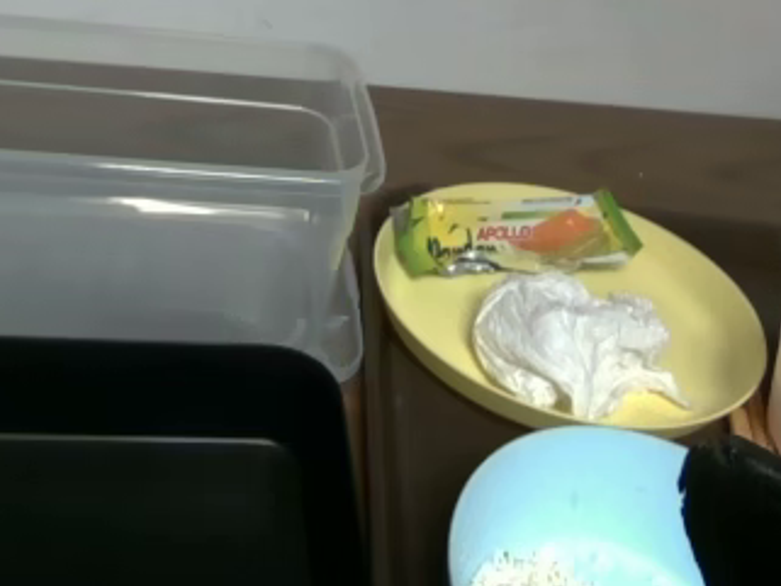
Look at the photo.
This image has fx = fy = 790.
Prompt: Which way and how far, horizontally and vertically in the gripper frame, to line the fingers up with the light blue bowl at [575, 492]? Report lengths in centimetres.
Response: Right by 9.7 centimetres and down by 14.7 centimetres

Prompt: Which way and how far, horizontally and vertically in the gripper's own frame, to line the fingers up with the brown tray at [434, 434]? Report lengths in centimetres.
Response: Right by 5.2 centimetres and down by 15.4 centimetres

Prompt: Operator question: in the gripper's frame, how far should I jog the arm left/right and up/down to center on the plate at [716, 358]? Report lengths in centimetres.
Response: Right by 19.5 centimetres and down by 15.8 centimetres

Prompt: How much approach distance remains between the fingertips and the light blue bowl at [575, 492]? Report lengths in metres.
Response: 0.140 metres

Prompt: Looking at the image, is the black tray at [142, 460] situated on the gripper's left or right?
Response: Left

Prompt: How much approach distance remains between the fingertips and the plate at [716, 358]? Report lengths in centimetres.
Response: 23.4 centimetres

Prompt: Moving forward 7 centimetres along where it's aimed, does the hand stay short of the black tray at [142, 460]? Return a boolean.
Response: True

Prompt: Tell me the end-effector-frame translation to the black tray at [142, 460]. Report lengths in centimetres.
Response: Left by 6.2 centimetres, down by 14.4 centimetres and forward by 15.2 centimetres

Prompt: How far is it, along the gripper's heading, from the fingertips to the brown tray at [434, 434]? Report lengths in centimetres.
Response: 17.8 centimetres

